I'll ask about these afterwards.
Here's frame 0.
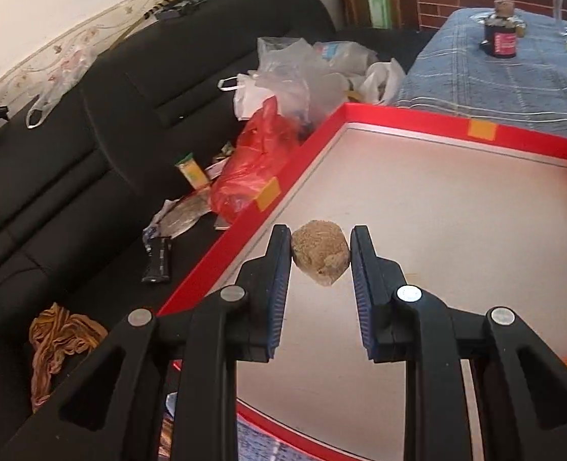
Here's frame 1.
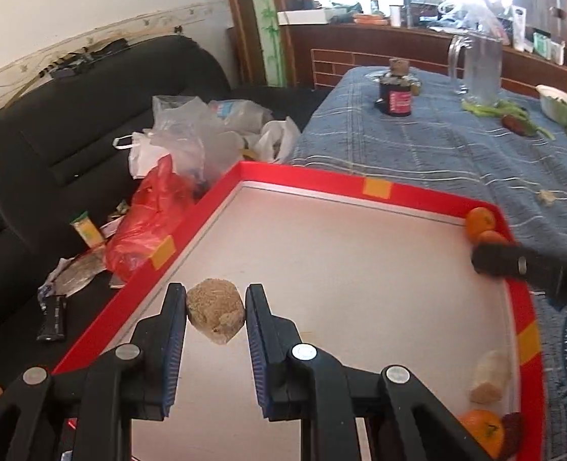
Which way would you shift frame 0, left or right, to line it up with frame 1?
Left.
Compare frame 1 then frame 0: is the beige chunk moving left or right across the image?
Right.
